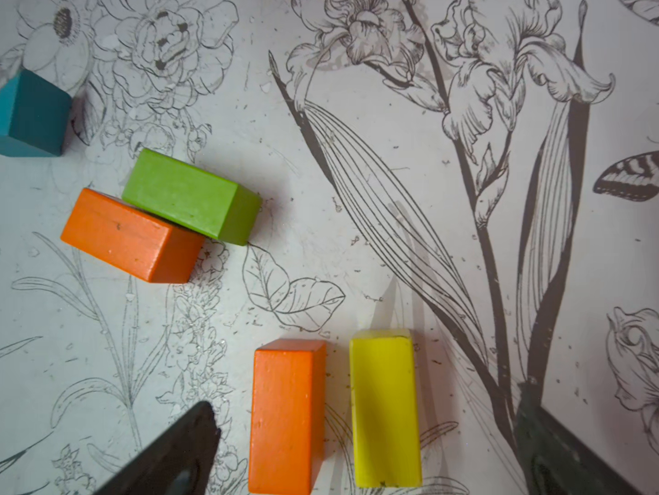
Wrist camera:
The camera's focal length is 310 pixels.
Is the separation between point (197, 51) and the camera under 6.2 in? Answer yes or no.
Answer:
no
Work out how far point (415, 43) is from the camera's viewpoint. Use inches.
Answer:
About 7.3 in.
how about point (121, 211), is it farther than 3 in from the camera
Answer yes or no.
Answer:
yes
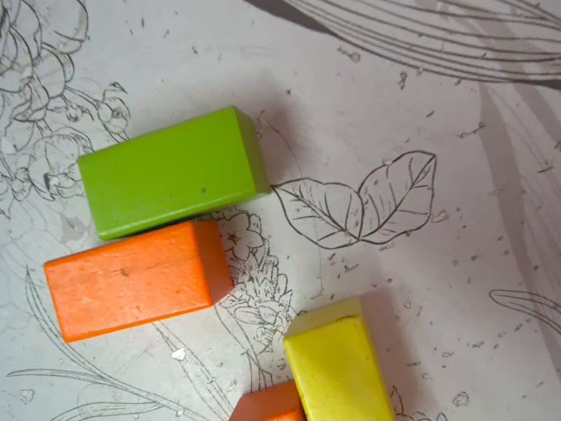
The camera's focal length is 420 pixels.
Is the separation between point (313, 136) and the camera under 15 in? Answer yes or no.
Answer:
yes
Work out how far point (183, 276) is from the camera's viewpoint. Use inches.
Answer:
About 6.0 in.
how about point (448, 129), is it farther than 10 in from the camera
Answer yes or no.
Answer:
no
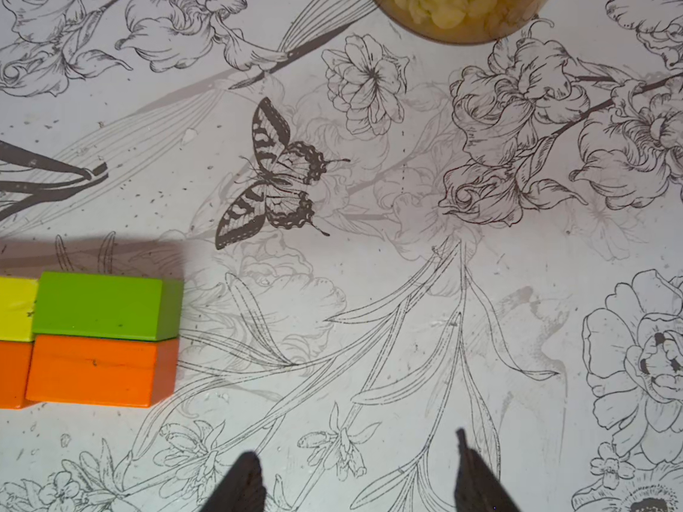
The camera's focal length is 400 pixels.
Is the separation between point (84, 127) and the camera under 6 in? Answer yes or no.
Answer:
no
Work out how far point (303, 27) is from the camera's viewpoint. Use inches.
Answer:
About 10.2 in.
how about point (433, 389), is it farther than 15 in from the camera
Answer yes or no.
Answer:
no
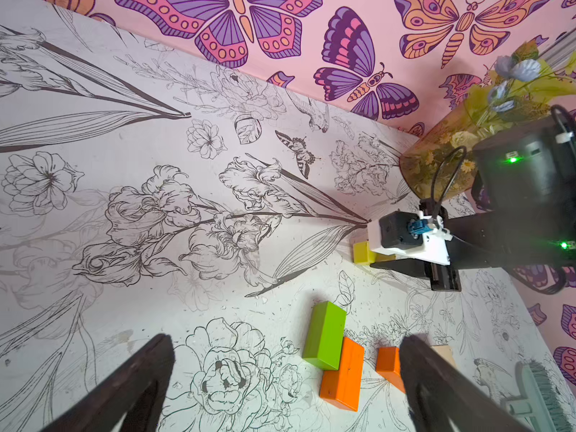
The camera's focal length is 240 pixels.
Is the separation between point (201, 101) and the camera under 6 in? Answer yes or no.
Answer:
no
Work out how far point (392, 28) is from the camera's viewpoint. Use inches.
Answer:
About 18.6 in.
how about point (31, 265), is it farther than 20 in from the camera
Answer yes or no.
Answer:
no
